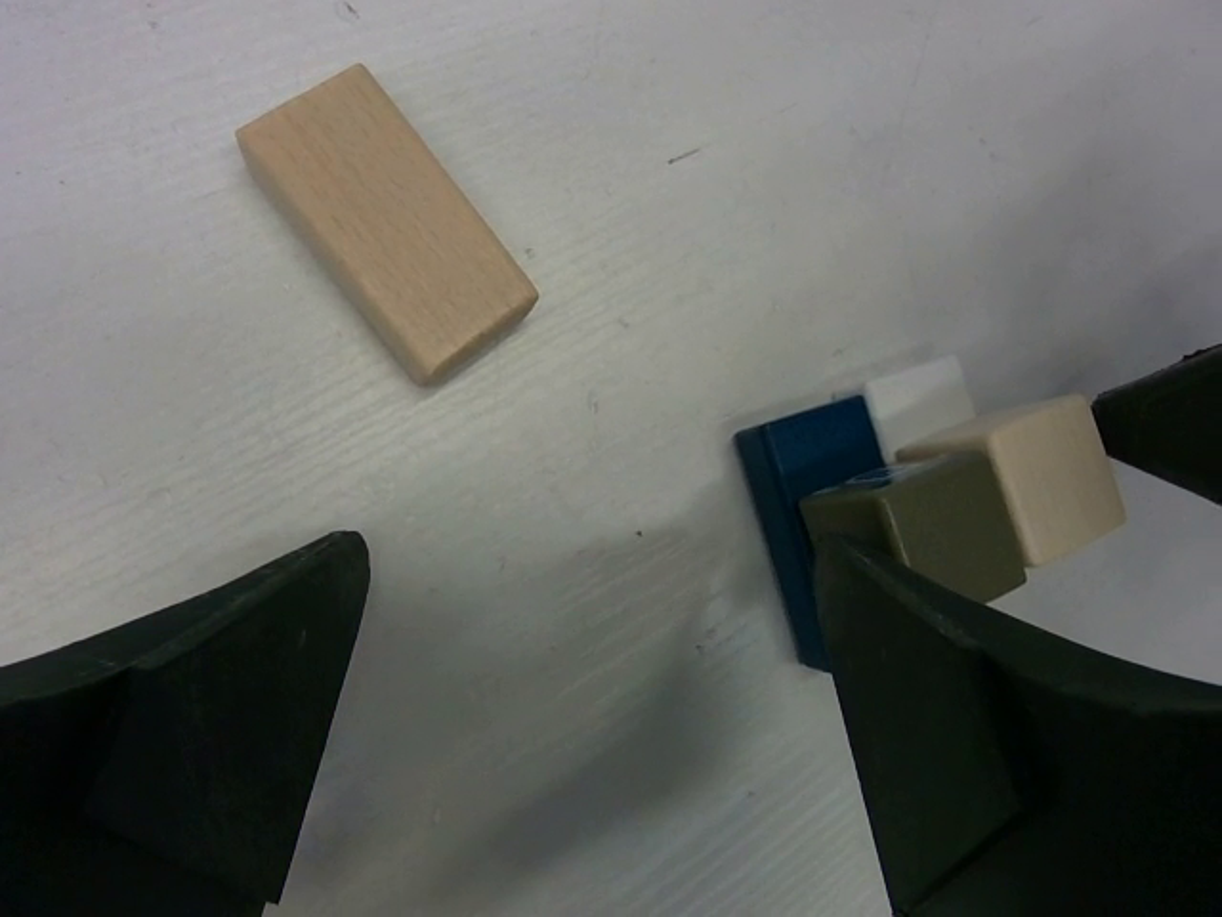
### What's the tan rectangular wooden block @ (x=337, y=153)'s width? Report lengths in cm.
Approximately 3.0 cm.

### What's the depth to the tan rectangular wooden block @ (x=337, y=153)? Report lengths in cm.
About 14.4 cm from the camera.

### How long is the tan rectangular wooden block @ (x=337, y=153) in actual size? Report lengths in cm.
That's around 5.9 cm.

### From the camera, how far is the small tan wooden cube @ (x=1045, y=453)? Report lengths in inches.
About 6.4 in from the camera.

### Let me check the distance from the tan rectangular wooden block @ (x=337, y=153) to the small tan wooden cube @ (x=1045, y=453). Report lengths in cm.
It's about 16.1 cm.

